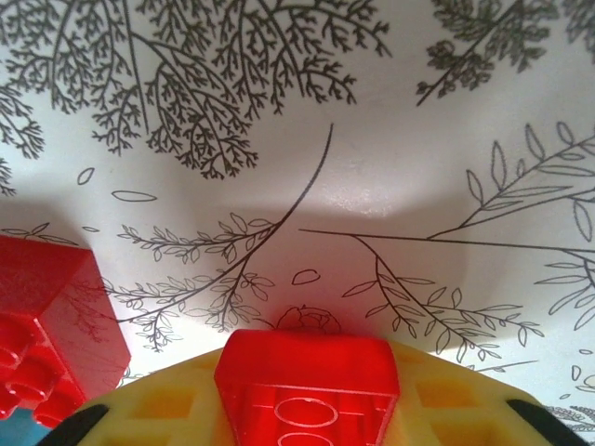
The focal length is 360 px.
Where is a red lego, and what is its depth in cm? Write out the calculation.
Pixel: (307, 372)
Edge pixels: (218, 387), (399, 387)
Size in pixels = 399 − 218 = 181 px
True size ≈ 3.4 cm
Distance = focal length × true size / size in pixels = 360 × 3.4 / 181 = 6.8 cm
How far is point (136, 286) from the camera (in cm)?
9.0
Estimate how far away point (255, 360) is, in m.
0.075
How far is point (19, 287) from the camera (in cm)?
7.3
